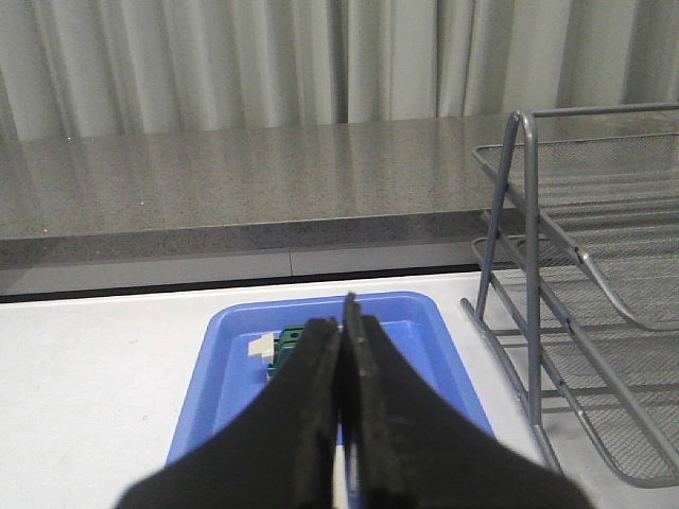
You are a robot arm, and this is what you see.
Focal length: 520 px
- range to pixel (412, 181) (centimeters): 83.4
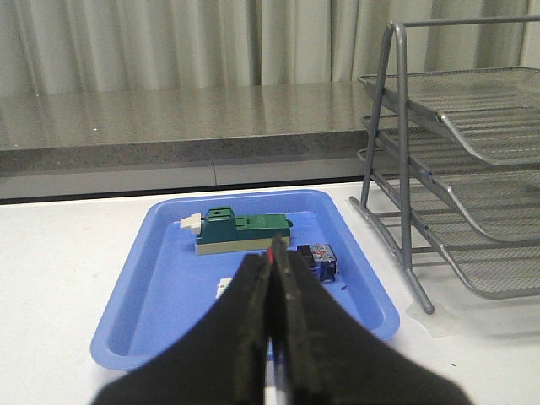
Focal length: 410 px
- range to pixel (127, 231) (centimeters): 60.2
